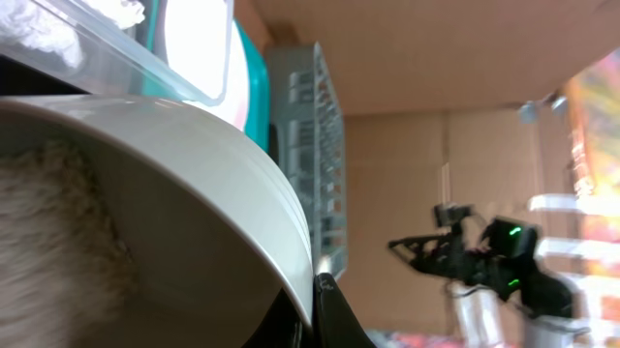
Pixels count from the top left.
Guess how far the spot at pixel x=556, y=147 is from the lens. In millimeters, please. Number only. 1017
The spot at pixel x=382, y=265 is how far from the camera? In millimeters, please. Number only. 1084
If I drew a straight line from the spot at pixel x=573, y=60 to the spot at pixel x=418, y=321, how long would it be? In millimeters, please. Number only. 863
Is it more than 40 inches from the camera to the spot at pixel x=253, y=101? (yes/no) no
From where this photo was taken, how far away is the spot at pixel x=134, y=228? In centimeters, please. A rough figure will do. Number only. 13
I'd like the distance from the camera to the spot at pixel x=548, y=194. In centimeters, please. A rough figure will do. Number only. 100
